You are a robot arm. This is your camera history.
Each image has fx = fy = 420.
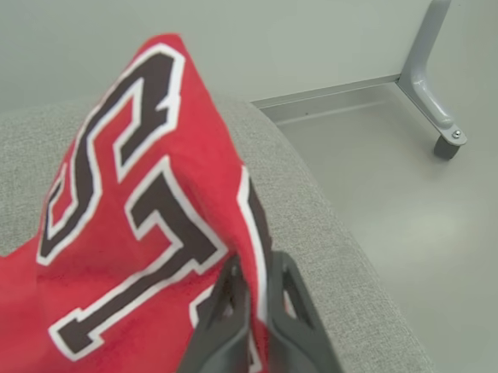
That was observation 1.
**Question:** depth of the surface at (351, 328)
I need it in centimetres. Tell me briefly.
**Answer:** The depth is 21.4 centimeters.

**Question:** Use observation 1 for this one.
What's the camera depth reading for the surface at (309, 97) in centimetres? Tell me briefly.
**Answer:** It's about 87.2 centimeters away.

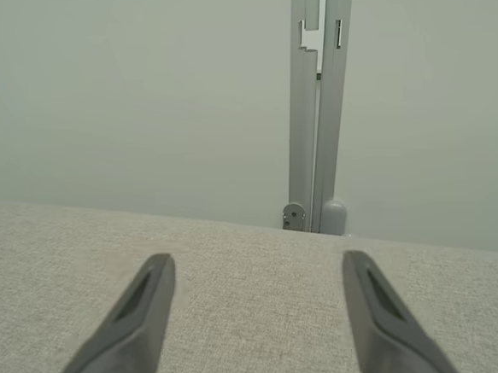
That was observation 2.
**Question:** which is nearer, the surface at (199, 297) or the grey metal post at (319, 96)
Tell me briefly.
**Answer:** The surface at (199, 297) is the nearer one.

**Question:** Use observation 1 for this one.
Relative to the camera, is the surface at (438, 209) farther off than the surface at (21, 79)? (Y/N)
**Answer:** Y

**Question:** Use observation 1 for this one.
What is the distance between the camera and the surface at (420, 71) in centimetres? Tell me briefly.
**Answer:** Approximately 88.4 centimeters.

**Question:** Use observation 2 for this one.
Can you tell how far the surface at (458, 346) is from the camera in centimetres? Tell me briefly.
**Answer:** 22.4 centimeters.

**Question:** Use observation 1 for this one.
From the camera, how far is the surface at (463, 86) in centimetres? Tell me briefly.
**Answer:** Its depth is about 95.6 centimeters.

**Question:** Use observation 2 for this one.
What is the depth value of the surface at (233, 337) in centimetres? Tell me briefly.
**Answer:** The depth is 23.0 centimeters.

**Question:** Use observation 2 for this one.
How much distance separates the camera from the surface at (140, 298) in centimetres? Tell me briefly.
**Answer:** The depth is 9.1 centimeters.

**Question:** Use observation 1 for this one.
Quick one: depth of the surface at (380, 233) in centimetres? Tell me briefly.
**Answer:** 66.8 centimeters from the camera.

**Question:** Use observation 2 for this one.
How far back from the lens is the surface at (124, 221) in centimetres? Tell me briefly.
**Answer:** 38.3 centimeters.

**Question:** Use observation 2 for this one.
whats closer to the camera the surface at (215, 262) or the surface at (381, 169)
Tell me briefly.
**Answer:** I'd say the surface at (215, 262).

